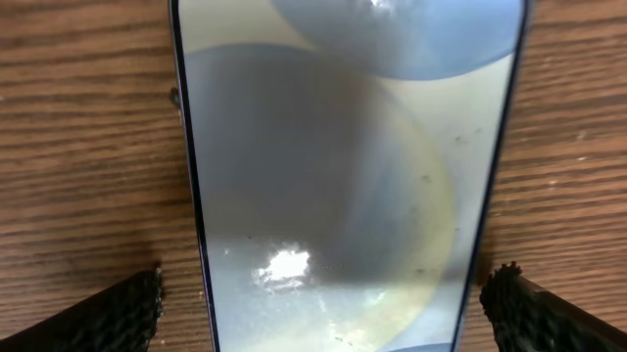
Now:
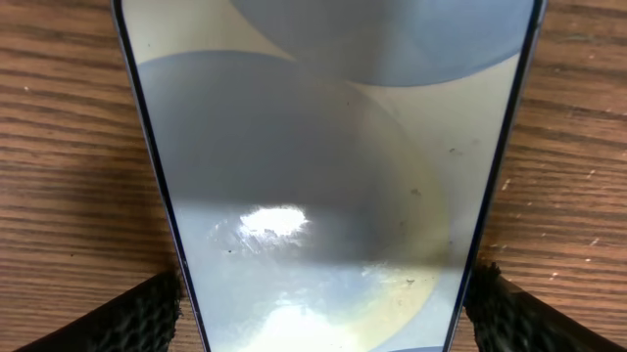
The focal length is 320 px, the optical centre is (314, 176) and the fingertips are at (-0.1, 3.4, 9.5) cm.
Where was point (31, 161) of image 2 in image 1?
[17, 170]
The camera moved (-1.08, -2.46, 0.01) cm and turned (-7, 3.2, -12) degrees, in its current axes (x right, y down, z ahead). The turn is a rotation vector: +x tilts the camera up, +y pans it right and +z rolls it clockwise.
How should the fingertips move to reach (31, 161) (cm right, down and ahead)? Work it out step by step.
Same point in image 1: (17, 170)
Lens distortion: small
Corrected for the turn = (17, 170) rotated by (7, -3.2, 12) degrees = (-13, 60)
Disparity in y = 60 - 161 = -101 px
Pixels from centre = 60 - 176 = -116 px
Depth = (focal length × move down - pixels from centre × move ahead) / disparity = (320 × (-2.46) - (-116) × 0.01) / (-101) = (-787.2 - (-1.16)) / (-101) = -786.04 / (-101) = 7.8 cm
Right of the camera = (x - centre x) × depth / focal length = (31 - 314) × 7.8 / 320 = -6.9 cm
Down from the camera = (y - centre y) × depth / focal length = (161 - 176) × 7.8 / 320 = -0.4 cm
Offset = (right, down, depth) - fingertips = (-6.9, -0.4, 7.8) - (-0.1, 3.4, 9.5) = (-6.8, -3.8, -1.7) cm
If I closed now, would that point be between the fingertips? no
